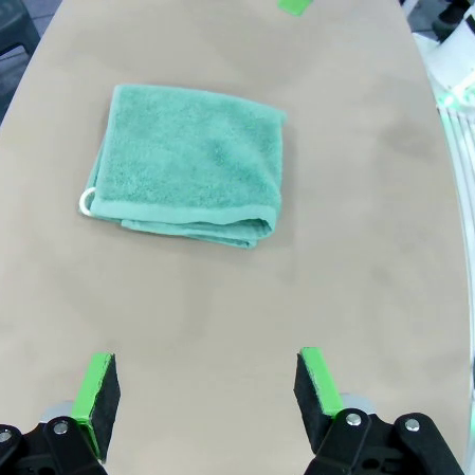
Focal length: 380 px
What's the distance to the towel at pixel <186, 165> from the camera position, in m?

0.397 m

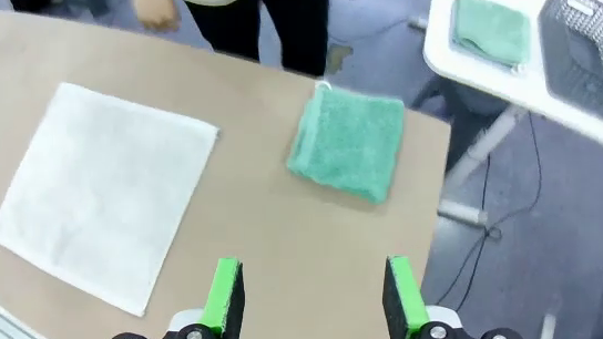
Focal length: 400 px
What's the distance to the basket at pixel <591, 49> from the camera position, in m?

0.827 m

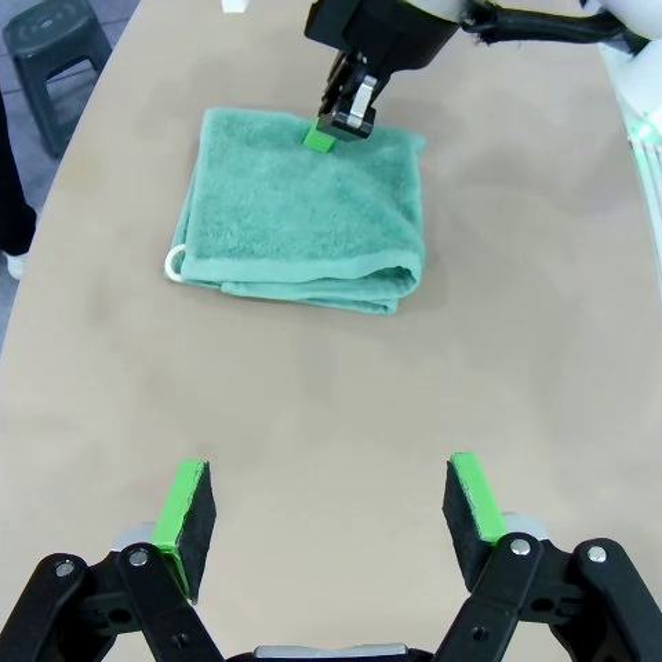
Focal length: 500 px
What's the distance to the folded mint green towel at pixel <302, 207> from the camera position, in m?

0.393 m

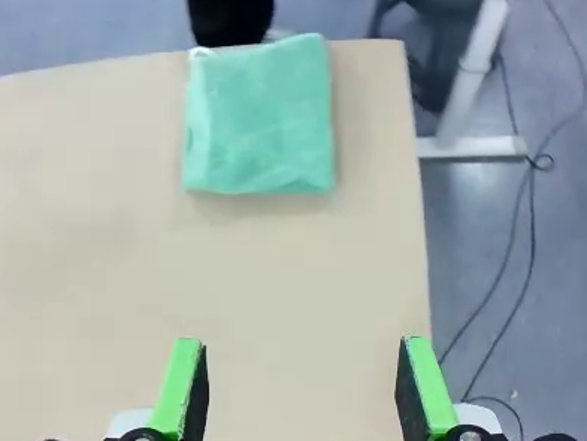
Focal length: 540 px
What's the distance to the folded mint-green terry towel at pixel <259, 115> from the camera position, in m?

0.593 m

